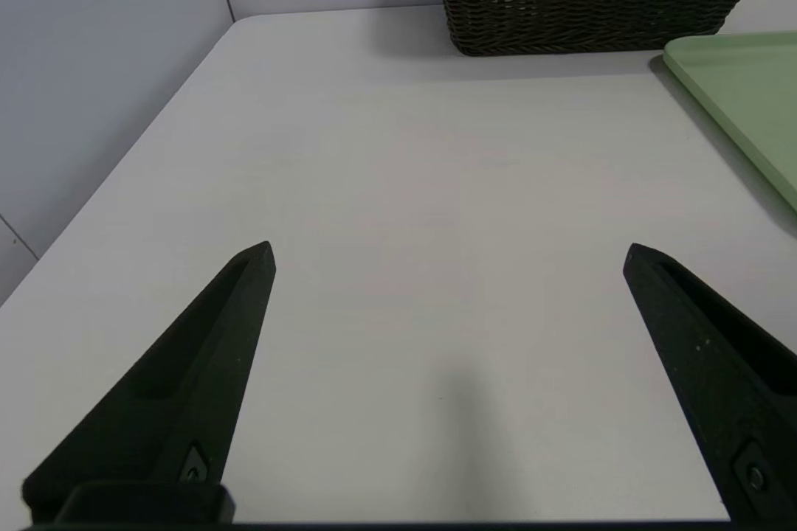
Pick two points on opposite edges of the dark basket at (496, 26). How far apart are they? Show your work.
Physical size ≈ 23.5 cm
Opposite edges: (449, 27), (719, 27)
Apparent size = 719 - 449 = 270 px
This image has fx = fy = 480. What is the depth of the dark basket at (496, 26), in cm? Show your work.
Distance from the camera = focal length · physical size / apparent size = 480 · 23.5 / 270 = 41.8 cm
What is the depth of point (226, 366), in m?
0.09
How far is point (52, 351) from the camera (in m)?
0.23
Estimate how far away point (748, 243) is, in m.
0.25
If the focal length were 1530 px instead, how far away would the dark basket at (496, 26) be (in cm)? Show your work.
Distance from the camera = focal length · physical size / apparent size = 1530 · 23.5 / 270 = 133.2 cm
